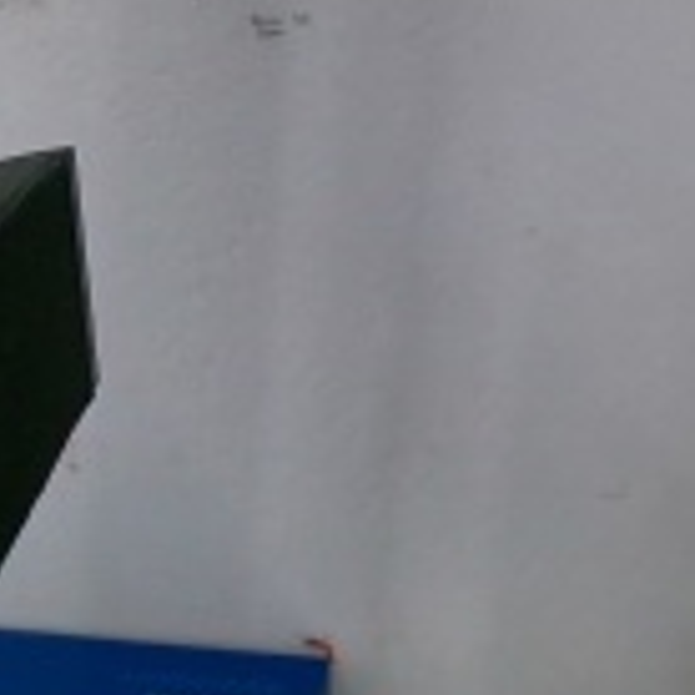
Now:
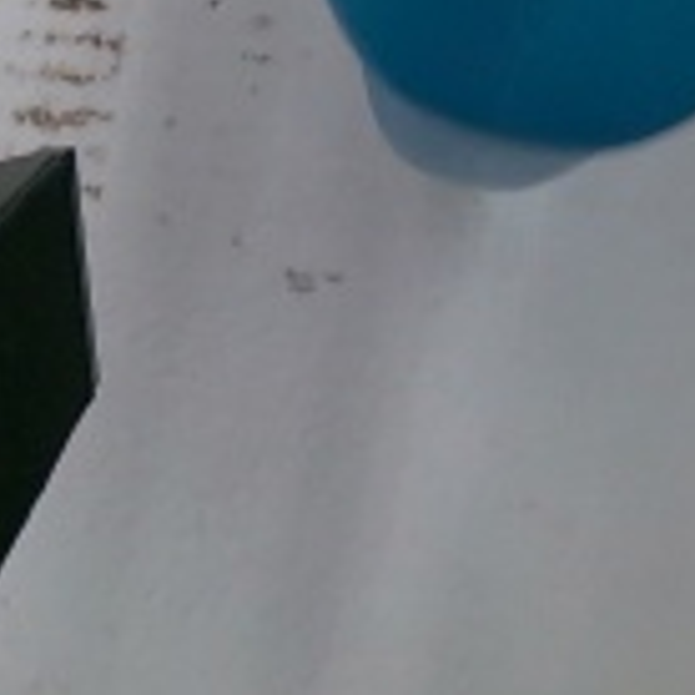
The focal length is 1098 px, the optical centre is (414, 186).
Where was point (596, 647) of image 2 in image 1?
[610, 362]
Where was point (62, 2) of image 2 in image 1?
out of view
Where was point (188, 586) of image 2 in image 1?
[201, 342]
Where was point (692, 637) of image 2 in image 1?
out of view
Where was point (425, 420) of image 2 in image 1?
[414, 157]
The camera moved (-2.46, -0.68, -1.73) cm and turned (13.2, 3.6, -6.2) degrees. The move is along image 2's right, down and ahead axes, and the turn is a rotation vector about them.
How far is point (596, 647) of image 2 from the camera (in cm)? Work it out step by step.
Match in image 1: (610, 362)
Lens distortion: small
Without the rotation = (610, 362) rotated by (-13.2, -3.6, 6.2) degrees = (515, 651)
Shift in x = 515 - 596 = -81 px
Pixels from centre = 515 - 414 = 101 px
Depth = (focal length * move right - pixels from centre * move ahead) / shift = (1098 * (-2.46) - 101 * (-1.73)) / (-81) = (-2701.08 - (-174.73)) / (-81) = -2526.35 / (-81) = 31.2 cm
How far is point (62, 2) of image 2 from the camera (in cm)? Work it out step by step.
Match in image 1: out of view, so can't triangulate
Depth: about 31.7 cm
